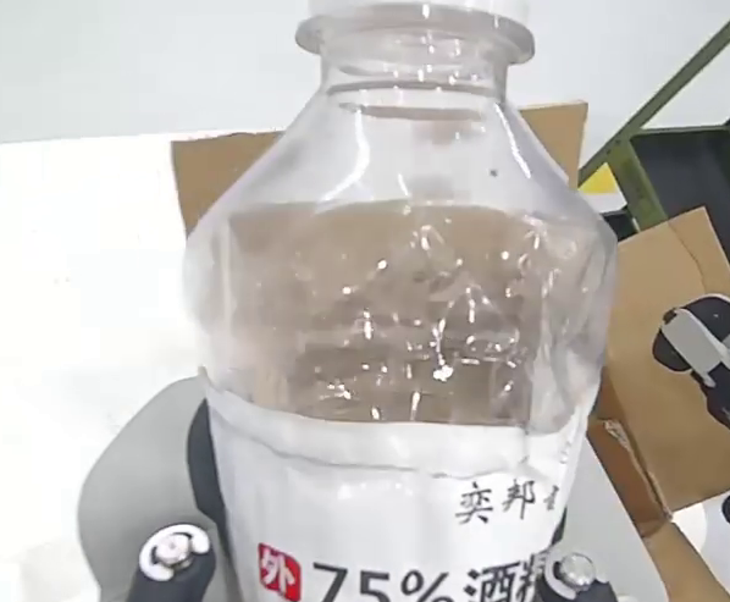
> Is point <607, 596> at less than 20 centimetres from the camera? Yes or no?
yes
> Is point <448, 591> at less than 5 centimetres from the camera? Yes or no?
no
> Is point <663, 282> at less than 100 centimetres from the camera? Yes or no?
yes
